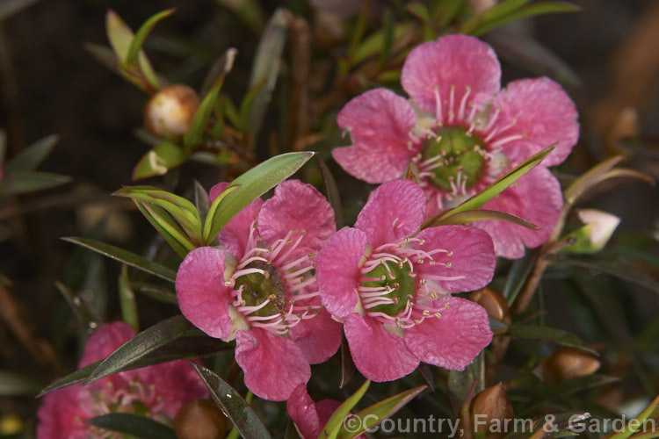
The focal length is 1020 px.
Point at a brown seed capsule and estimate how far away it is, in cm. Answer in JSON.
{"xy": [567, 365], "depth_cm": 8.0}
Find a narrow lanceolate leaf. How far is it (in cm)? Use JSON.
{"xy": [268, 67], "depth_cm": 9.1}
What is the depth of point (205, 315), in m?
0.067
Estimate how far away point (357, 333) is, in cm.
6.8
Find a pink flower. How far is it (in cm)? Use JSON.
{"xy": [465, 135], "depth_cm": 8.1}
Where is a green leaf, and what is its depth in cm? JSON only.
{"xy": [495, 187], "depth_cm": 6.8}
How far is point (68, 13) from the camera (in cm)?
12.2
